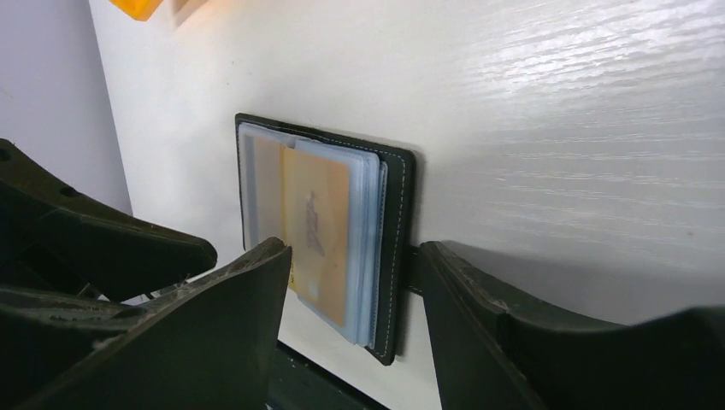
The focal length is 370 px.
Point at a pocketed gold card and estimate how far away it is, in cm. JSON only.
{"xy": [315, 183], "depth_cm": 19.4}
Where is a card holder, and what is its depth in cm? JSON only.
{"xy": [396, 158], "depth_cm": 15.5}
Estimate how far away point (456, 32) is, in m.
0.13
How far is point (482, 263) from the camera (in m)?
0.14
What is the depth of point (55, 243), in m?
0.18
